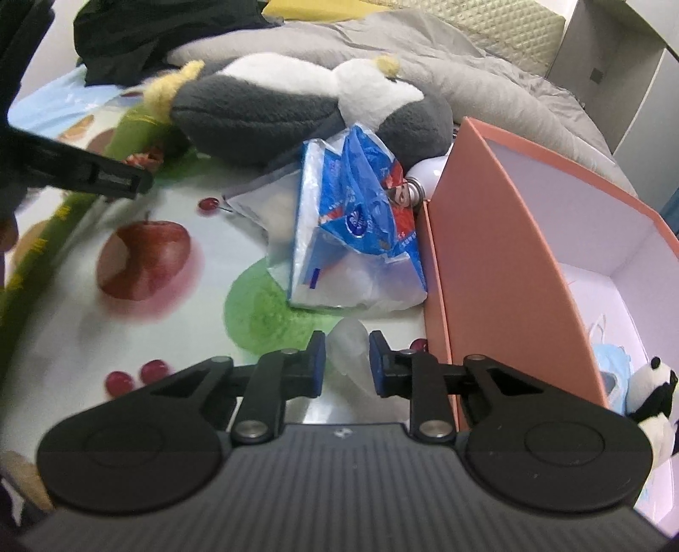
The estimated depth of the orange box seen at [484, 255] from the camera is 6.4 inches.
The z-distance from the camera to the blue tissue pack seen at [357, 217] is 7.5 inches.
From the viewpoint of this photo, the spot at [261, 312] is 8.1 inches away.
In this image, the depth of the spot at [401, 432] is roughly 2.2 inches.
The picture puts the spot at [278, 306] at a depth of 8.3 inches.
